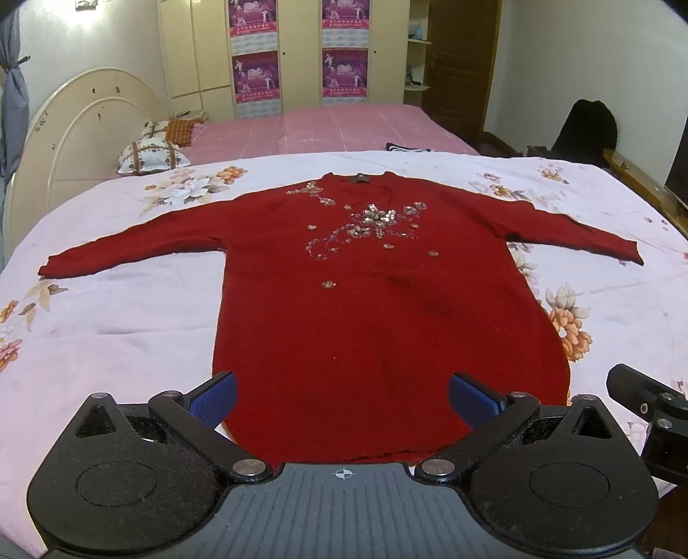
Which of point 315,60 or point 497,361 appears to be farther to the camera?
point 315,60

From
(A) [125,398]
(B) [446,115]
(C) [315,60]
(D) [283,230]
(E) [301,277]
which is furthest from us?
(B) [446,115]

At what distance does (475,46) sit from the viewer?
2.384 metres

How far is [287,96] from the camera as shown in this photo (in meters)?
2.320

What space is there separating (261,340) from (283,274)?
10.7 cm

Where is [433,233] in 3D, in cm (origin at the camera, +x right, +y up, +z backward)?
(13.8, 10.0, -48.7)

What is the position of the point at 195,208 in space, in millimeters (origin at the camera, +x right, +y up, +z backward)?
(-280, 166, -540)

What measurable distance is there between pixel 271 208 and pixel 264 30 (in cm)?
241.6

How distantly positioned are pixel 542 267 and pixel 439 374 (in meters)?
0.292

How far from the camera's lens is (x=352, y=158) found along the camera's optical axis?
70.4 cm

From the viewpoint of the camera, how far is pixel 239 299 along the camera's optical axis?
0.377m

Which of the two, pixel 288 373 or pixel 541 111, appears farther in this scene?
pixel 541 111

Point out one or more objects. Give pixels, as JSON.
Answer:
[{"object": "sleeve cuff", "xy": [54, 267]}]

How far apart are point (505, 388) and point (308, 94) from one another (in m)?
2.778

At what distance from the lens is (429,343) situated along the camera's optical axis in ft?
1.119

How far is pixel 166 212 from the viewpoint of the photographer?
21.54 inches

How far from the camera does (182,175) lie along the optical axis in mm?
659

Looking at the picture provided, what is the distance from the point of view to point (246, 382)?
0.992 ft
